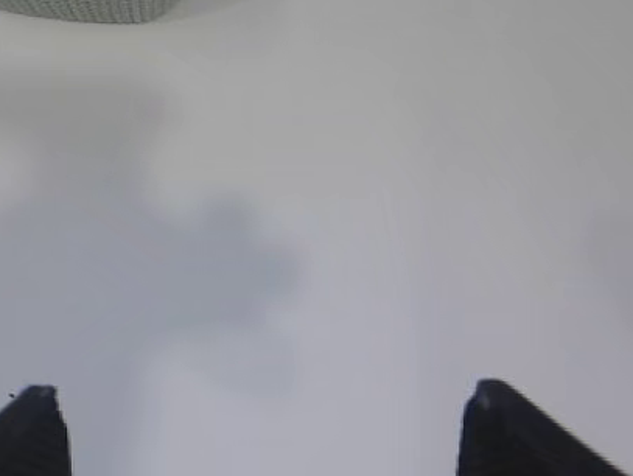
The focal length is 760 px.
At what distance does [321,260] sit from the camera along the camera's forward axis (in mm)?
402

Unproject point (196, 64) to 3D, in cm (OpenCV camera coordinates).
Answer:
(-6.7, -9.7, 42.5)

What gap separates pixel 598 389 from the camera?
0.402 m

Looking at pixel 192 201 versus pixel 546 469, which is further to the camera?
pixel 192 201

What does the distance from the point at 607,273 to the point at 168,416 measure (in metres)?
0.243

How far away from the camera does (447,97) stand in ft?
1.437

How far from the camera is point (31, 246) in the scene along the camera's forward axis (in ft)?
1.261

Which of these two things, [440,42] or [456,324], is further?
[440,42]

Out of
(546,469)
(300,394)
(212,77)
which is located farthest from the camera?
(212,77)

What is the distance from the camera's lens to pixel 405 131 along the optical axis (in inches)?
16.89

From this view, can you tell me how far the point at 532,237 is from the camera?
1.381ft

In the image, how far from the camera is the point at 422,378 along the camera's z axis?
1.285ft

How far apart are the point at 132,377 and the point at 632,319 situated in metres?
0.261

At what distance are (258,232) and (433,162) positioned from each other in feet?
0.344

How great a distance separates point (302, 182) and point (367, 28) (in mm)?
103

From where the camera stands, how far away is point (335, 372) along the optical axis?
0.387m

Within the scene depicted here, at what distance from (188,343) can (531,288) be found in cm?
18.2

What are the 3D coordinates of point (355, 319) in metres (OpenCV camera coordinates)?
(0.020, 0.042, 0.396)

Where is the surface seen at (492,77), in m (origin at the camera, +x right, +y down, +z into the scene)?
(0.100, -0.092, 0.445)

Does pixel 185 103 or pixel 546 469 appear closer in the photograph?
pixel 546 469

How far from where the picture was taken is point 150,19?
0.424 m

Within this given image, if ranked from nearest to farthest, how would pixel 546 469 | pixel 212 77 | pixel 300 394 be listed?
1. pixel 546 469
2. pixel 300 394
3. pixel 212 77

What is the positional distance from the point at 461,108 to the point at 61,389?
263 mm
